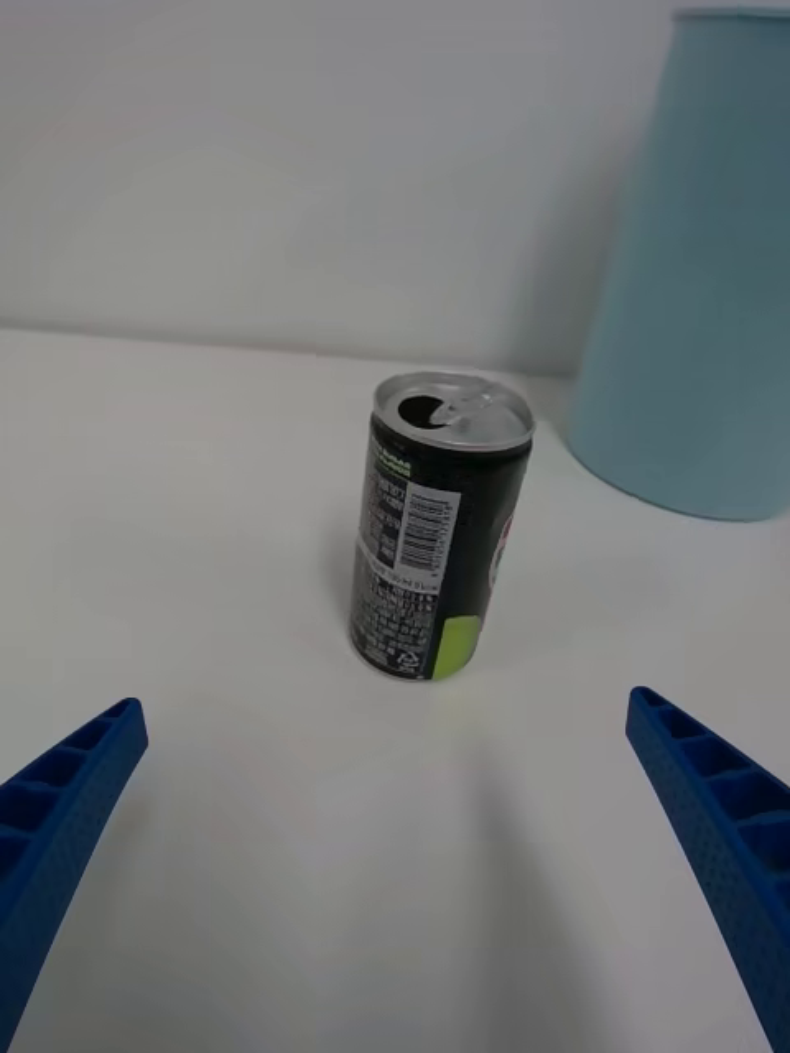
Width across the can located at 443,481, please.
=> ~0.049 m.
Please estimate the real-world length of the can located at 443,481, taking its longest visible dimension.
=> ~0.111 m.
